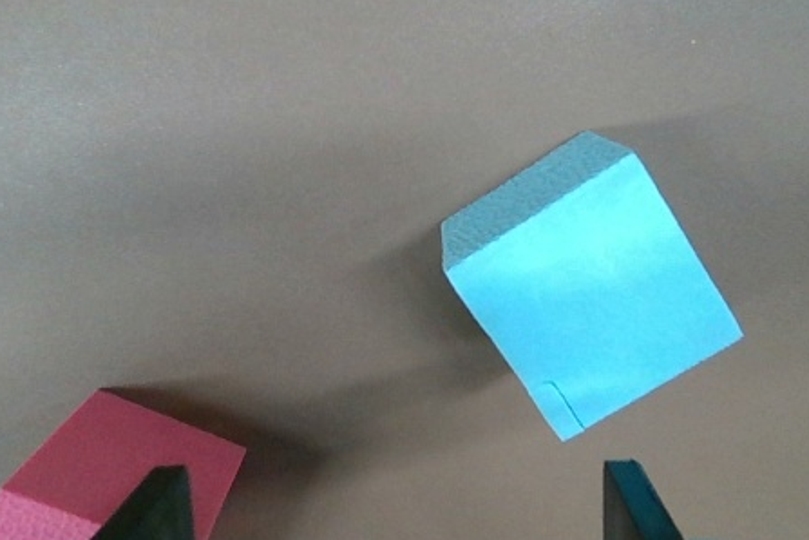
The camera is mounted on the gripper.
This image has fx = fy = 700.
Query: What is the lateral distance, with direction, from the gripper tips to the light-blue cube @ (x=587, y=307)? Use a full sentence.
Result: The TCP must translate sideways to align with the light-blue cube @ (x=587, y=307), by 0.048 metres to the right.
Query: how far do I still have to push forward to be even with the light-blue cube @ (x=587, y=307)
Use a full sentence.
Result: Looking down the gripper's axis, the fingertips are behind the light-blue cube @ (x=587, y=307) by 0.025 metres.
